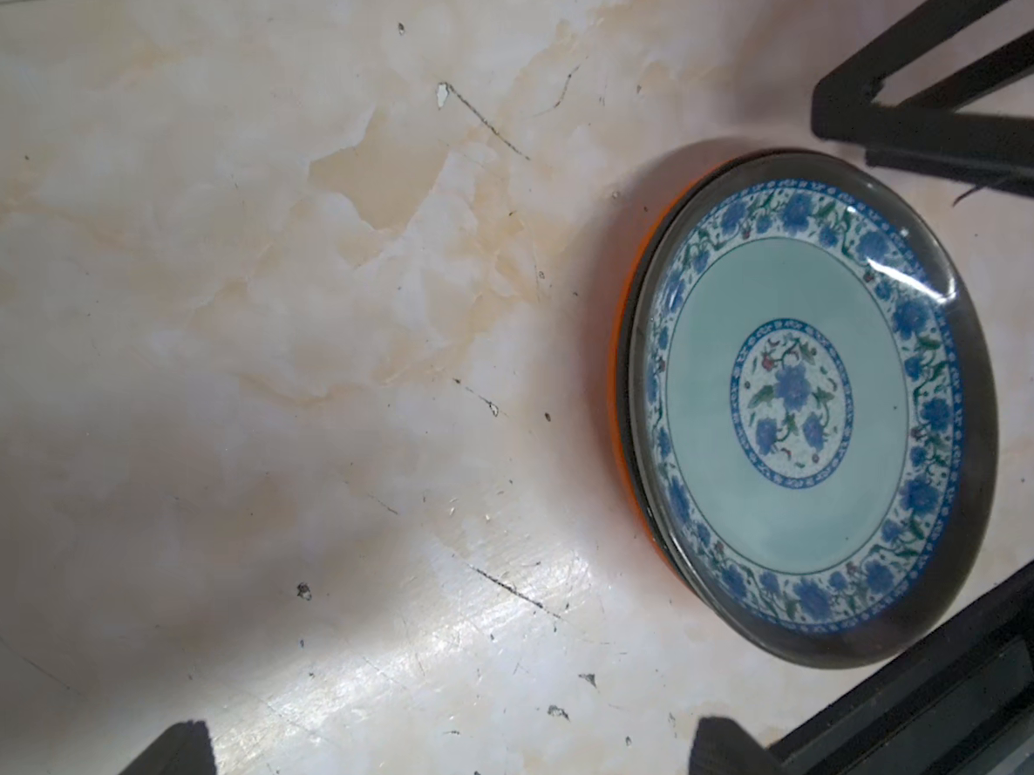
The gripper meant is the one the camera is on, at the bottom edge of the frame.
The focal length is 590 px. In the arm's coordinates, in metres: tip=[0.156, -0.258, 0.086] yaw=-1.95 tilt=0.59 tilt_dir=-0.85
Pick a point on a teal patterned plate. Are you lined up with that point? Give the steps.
Teal patterned plate: at (806, 390)
Where the gripper would land: (357, 634)
Error right in the picture ≈ 0.161 m
Error up in the picture ≈ 0.069 m
Picture right, in the arm's axes = (cos(yaw), sin(yaw)) = (cos(-1.95), sin(-1.95)) = (-0.370, -0.929)
Picture up, in the arm's axes = (-sin(yaw), cos(yaw)) = (0.929, -0.370)
Move = error right × picture right + error up × picture up = 0.161 × (-0.370, -0.929) + 0.069 × (0.929, -0.370) = (0.005, -0.175) m
Target = tip + move = (0.156, -0.258) + (0.005, -0.175) = (0.161, -0.433) m
Distance to move = √(0.005² + (-0.175)²) = 0.175 m
Lined up (within 0.02 m)? 0.175 ≥ 0.02, so no
